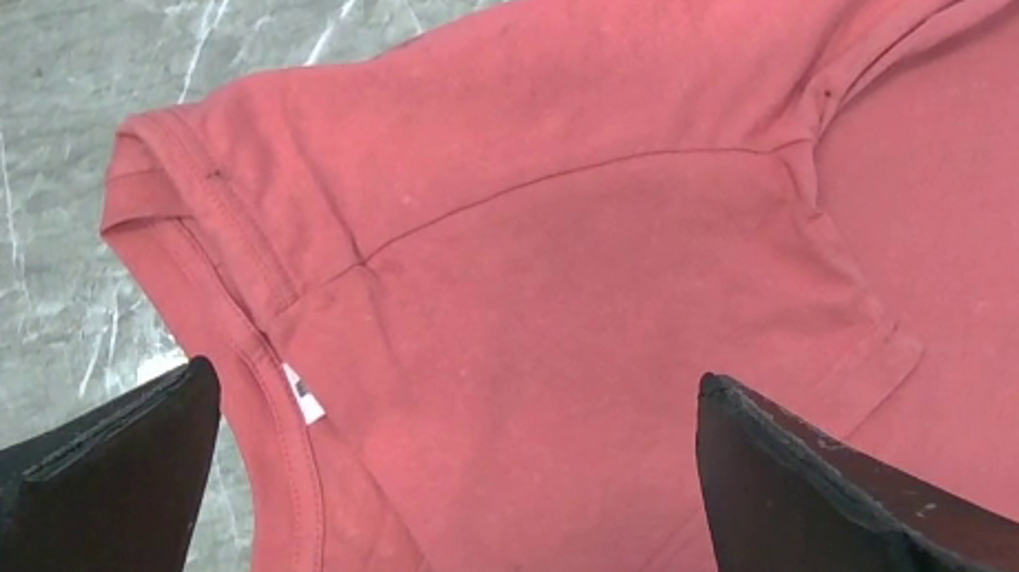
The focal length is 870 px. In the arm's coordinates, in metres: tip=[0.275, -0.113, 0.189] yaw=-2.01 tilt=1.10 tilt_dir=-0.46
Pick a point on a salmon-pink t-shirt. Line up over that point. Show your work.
Salmon-pink t-shirt: pixel (499, 231)
Where the gripper would land: (455, 437)
Offset right in the picture ≈ 0.014 m
Offset up in the picture ≈ 0.077 m
Picture right, in the arm's axes = (cos(yaw), sin(yaw)) = (cos(-2.01), sin(-2.01)) = (-0.425, -0.905)
Picture up, in the arm's axes = (-sin(yaw), cos(yaw)) = (0.905, -0.425)
Move = offset right · picture right + offset up · picture up = 0.014 · (-0.425, -0.905) + 0.077 · (0.905, -0.425) = (0.064, -0.045) m
New position = tip + move = (0.275, -0.113) + (0.064, -0.045) = (0.339, -0.158) m
Distance to move = √(0.064² + (-0.045)²) = 0.078 m
Lined up before moving (within 0.02 m)? 0.078 ≥ 0.02, so no
